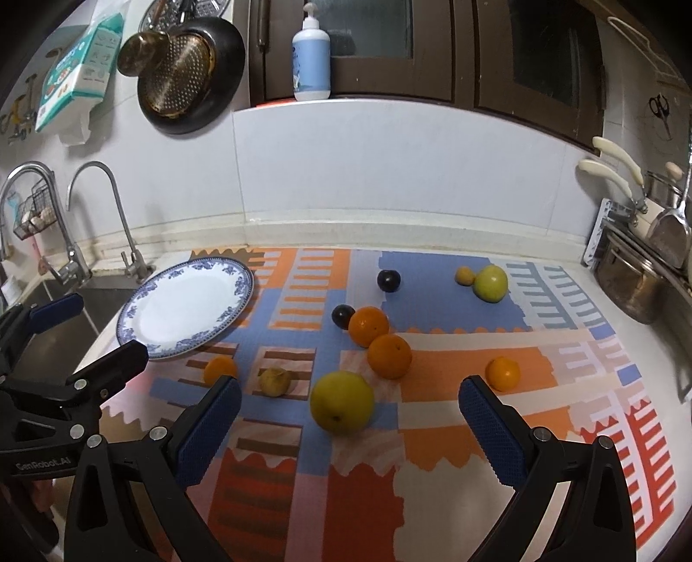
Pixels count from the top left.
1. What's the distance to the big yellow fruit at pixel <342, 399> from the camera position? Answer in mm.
Roughly 179 millimetres.
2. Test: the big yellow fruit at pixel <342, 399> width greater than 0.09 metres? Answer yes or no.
No.
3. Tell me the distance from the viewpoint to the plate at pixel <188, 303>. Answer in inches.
Roughly 12.8 inches.
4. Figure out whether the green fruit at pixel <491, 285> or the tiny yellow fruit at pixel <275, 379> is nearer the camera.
The tiny yellow fruit.
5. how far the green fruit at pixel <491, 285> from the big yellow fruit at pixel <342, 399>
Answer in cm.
Roughly 24.8 centimetres.
